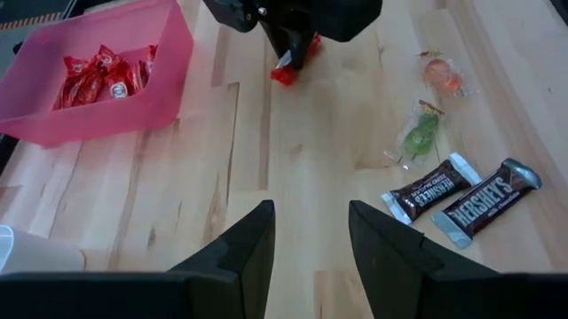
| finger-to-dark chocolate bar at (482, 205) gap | 19.3 centimeters |
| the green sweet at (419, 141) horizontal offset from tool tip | right: 11.7 centimeters |
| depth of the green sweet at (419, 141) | 27.6 centimeters |
